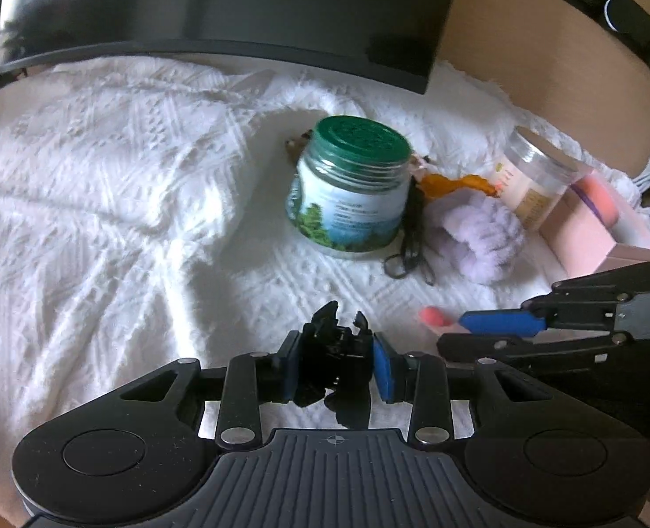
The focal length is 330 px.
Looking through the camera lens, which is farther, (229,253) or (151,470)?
(229,253)

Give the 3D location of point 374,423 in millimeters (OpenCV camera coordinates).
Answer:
(25, 82, 155)

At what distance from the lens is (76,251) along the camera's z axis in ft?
0.61

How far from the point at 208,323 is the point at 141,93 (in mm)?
261

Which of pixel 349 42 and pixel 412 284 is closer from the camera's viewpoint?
pixel 412 284

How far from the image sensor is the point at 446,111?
1.225 feet

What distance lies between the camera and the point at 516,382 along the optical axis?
74mm

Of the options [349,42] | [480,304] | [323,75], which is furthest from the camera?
[323,75]

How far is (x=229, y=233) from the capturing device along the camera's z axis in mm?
210

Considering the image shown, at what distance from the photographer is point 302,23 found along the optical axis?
27.7 cm

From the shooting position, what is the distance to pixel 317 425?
153mm

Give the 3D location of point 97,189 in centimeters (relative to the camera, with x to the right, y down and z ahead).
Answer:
(-18.3, -5.9, 21.4)

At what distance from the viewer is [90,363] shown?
142mm

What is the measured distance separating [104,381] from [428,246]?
0.25 m

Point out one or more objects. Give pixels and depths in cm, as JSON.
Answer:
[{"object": "pink box", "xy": [597, 229], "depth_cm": 24.4}]

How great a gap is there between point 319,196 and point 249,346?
0.324 ft

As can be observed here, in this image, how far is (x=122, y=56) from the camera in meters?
0.30

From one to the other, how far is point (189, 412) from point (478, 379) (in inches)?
3.00
